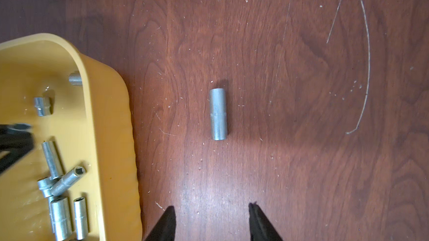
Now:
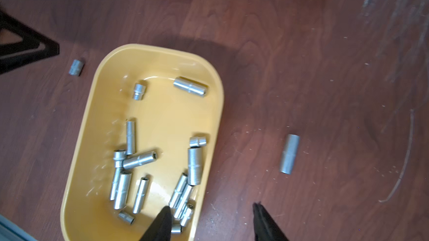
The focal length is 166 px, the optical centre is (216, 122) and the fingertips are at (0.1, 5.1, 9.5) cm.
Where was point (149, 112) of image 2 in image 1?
[64, 124]
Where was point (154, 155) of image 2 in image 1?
[80, 170]
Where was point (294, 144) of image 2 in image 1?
[219, 100]
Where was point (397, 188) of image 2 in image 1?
[366, 108]
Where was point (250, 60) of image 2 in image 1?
[147, 18]
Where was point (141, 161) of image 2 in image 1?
[66, 183]
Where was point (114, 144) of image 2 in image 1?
[38, 172]
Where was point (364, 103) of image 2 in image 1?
[295, 12]
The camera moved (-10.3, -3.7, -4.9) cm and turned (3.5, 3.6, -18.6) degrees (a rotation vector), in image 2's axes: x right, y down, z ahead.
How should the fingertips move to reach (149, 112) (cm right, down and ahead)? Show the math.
In image 1: (64, 124)
Lens distortion: small
Corrected for the turn = (64, 124) rotated by (-3.5, -3.6, 18.6) degrees = (51, 81)
Parallax in x = 51 − 149 = -98 px
Pixels from centre = 51 − 216 = -165 px
Depth = (focal length × move right − pixels from centre × move ahead) ÷ parallax = (166 × (-10.3) − (-165) × (-4.9)) ÷ (-98) = (-1709.8 − 808.5) ÷ (-98) = -2518.3 ÷ (-98) = 25.7 cm
Right of the camera = (x − centre x) × depth ÷ focal length = (149 − 216) × 25.7 ÷ 166 = -10.4 cm
Down from the camera = (y − centre y) × depth ÷ focal length = (112 − 122) × 25.7 ÷ 166 = -1.5 cm
From the fingertips = (right, down, depth) − fingertips = (-10.4, -1.5, 25.7) − (0.1, 5.1, 9.5) = (-10.5, -6.6, 16.2) cm
Between the fingers? no
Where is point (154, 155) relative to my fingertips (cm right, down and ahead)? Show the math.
In image 1: (80, 170)
Lens distortion: small
Corrected for the turn = (80, 170) rotated by (-3.5, -3.6, 18.6) degrees = (49, 133)
Parallax in x = 49 − 154 = -105 px
Pixels from centre = 49 − 216 = -167 px
Depth = (focal length × move right − pixels from centre × move ahead) ÷ parallax = (166 × (-10.3) − (-167) × (-4.9)) ÷ (-105) = (-1709.8 − 818.3) ÷ (-105) = -2528.1 ÷ (-105) = 24.1 cm
Right of the camera ≈ -8.9 cm
Down from the camera ≈ 4.5 cm
From the fingertips = (right, down, depth) − fingertips = (-8.9, 4.5, 24.1) − (0.1, 5.1, 9.5) = (-9.0, -0.6, 14.6) cm
Between the fingers? no
